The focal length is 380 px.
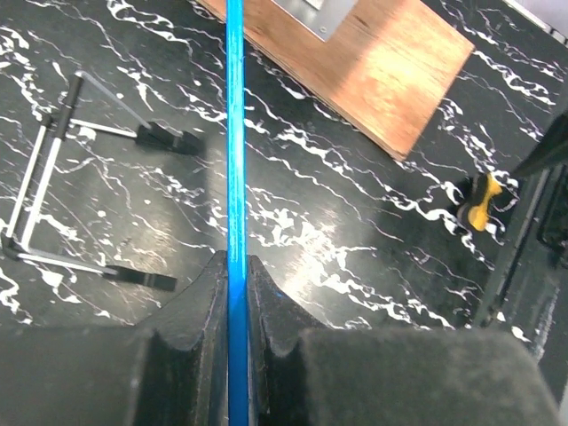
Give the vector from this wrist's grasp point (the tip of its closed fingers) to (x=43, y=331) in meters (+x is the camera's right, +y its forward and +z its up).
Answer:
(-0.002, -0.117, 0.009)

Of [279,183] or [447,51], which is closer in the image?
[279,183]

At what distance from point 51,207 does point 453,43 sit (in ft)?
1.853

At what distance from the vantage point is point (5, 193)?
1.179 ft

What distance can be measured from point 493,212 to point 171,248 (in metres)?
0.429

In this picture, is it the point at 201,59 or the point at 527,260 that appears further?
the point at 527,260

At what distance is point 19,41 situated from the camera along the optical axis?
1.284 feet

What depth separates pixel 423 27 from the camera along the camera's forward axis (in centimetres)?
55.6

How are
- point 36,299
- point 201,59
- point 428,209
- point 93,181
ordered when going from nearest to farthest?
point 36,299 → point 93,181 → point 201,59 → point 428,209

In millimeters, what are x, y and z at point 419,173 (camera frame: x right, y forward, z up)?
(174, 522, 51)

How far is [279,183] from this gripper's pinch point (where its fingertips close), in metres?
0.313

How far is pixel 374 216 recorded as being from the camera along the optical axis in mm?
488

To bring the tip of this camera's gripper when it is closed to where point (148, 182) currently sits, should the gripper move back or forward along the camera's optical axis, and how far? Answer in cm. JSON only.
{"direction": "forward", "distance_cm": 26.0}

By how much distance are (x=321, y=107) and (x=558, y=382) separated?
0.463 metres

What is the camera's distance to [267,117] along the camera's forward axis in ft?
1.538

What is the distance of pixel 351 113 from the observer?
491mm

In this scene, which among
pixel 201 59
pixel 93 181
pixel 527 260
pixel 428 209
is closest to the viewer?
pixel 93 181

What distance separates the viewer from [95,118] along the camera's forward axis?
1.321 feet

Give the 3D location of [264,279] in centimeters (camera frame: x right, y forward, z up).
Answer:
(-0.6, 11.2, -1.9)

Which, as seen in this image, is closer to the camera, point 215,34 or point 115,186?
point 115,186

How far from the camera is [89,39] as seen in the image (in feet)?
1.368

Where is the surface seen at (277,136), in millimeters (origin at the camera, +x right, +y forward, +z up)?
(-9, 468, 93)

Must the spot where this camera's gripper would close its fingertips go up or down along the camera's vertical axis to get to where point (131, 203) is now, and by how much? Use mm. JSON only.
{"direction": "up", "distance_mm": 29}

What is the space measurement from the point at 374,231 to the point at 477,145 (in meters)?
0.210

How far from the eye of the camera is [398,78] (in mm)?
525

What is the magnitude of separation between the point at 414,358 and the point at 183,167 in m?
0.415

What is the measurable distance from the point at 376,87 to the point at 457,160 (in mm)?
150
